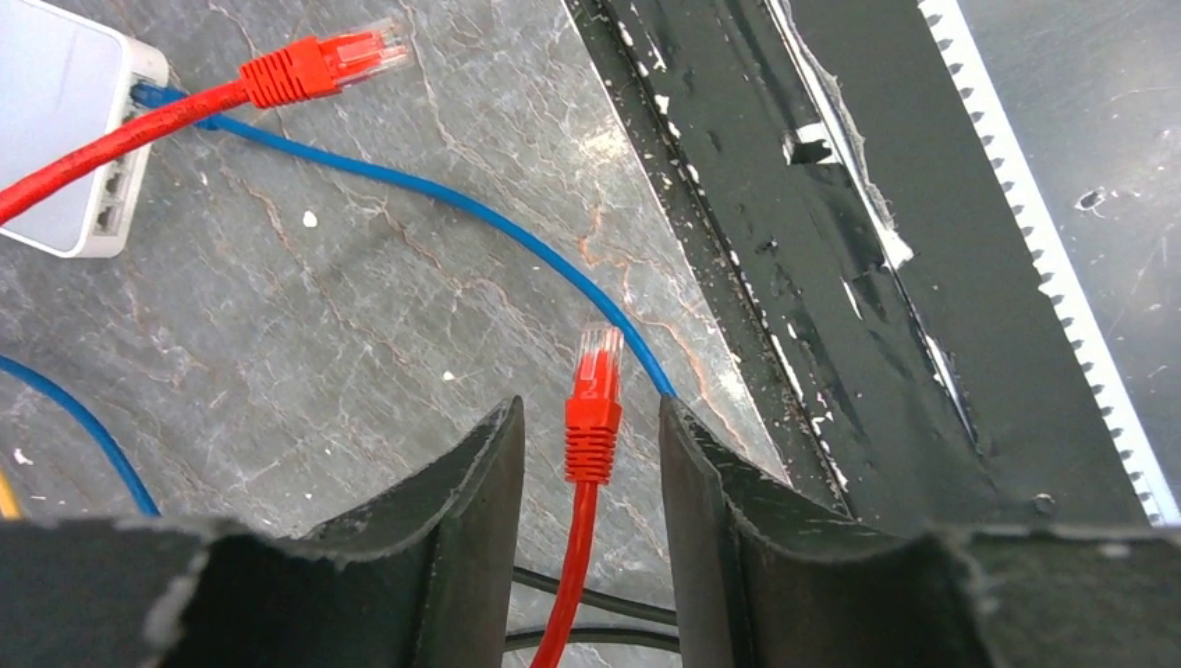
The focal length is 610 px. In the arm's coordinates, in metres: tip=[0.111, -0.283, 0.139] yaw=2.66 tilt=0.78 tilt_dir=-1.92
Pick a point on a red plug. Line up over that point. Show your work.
Red plug: pixel (595, 397)
Going straight down, the gripper lands at: (593, 408)
Offset right in the image ≈ 0.000 m
Offset up in the image ≈ 0.002 m
Image right, in the arm's axes = (cos(yaw), sin(yaw)) = (cos(2.66), sin(2.66)) = (-0.886, 0.463)
Image up, in the arm's axes = (-sin(yaw), cos(yaw)) = (-0.463, -0.886)
Move = offset right × image right + offset up × image up = 0.000 × (-0.886, 0.463) + 0.002 × (-0.463, -0.886) = (-0.001, -0.002) m
Goal = tip + move = (0.111, -0.283) + (-0.001, -0.002) = (0.110, -0.285) m
Distance to move = √((-0.001)² + (-0.002)²) = 0.002 m
Lined up before moving (within 0.02 m)? 0.002 < 0.02, so yes
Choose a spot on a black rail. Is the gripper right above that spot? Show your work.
Black rail: pixel (780, 209)
Going straight down, the gripper lands at: (593, 408)
Offset right in the image ≈ 0.066 m
Offset up in the image ≈ 0.062 m
Image right, in the arm's axes = (cos(yaw), sin(yaw)) = (cos(2.66), sin(2.66)) = (-0.886, 0.463)
Image up, in the arm's axes = (-sin(yaw), cos(yaw)) = (-0.463, -0.886)
Move = offset right × image right + offset up × image up = 0.066 × (-0.886, 0.463) + 0.062 × (-0.463, -0.886) = (-0.087, -0.024) m
Goal = tip + move = (0.111, -0.283) + (-0.087, -0.024) = (0.024, -0.307) m
Distance to move = √((-0.087)² + (-0.024)²) = 0.090 m
Lined up (within 0.02 m)? 0.090 ≥ 0.02, so no
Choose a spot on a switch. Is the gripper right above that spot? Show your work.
Switch: pixel (56, 125)
Going straight down, the gripper lands at: (593, 408)
Offset right in the image ≈ -0.251 m
Offset up in the image ≈ 0.098 m
Image right, in the arm's axes = (cos(yaw), sin(yaw)) = (cos(2.66), sin(2.66)) = (-0.886, 0.463)
Image up, in the arm's axes = (-sin(yaw), cos(yaw)) = (-0.463, -0.886)
Move = offset right × image right + offset up × image up = -0.251 × (-0.886, 0.463) + 0.098 × (-0.463, -0.886) = (0.177, -0.203) m
Goal = tip + move = (0.111, -0.283) + (0.177, -0.203) = (0.288, -0.486) m
Distance to move = √(0.177² + (-0.203)²) = 0.269 m
Lined up (within 0.02 m)? 0.269 ≥ 0.02, so no
